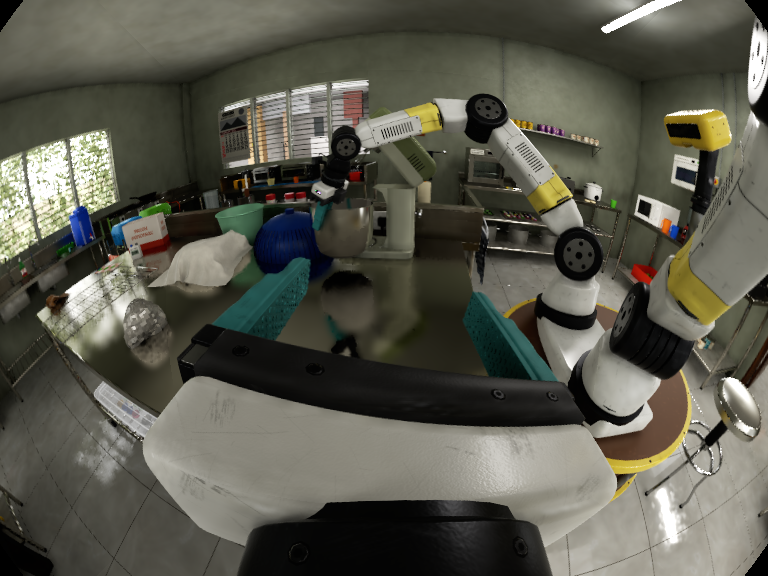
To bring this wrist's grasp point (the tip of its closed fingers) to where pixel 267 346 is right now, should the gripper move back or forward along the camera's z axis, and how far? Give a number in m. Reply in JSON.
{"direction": "back", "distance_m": 0.116}

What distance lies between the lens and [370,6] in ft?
5.835

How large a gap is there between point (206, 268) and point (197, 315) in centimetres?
27.0

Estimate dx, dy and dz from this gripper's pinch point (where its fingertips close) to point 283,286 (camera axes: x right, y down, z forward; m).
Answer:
(-0.054, -0.003, -0.054)

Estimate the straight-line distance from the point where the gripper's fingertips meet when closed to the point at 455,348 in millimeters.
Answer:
427

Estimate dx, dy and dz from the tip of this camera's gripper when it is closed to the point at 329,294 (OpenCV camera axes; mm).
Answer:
(-156, 16, 580)

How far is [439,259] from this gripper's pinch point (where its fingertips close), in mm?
811

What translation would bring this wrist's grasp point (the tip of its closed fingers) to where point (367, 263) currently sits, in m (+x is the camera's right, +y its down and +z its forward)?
(-0.060, -0.086, 0.756)

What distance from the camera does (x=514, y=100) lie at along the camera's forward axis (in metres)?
2.683

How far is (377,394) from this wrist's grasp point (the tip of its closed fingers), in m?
0.125

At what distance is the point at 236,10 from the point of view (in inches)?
55.07

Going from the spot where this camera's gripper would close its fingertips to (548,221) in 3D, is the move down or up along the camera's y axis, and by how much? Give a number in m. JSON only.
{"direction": "up", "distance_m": 0.151}

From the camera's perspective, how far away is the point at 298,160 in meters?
3.555

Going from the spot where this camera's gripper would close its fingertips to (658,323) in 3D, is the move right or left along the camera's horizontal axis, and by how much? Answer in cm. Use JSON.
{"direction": "right", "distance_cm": 35.0}

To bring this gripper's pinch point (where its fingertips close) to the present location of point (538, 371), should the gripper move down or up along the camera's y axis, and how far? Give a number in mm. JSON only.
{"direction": "down", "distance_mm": 33}

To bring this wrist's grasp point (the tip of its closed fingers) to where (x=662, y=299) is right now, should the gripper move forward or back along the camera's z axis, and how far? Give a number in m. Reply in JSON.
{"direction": "forward", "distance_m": 0.022}

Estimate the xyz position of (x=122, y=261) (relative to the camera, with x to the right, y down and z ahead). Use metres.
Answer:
(-1.507, -0.153, 1.094)

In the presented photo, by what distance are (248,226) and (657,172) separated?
14.903 feet

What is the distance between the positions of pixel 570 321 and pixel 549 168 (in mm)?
349

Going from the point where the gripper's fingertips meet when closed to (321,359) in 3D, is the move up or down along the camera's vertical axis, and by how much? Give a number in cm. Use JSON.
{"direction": "down", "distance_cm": 1.6}
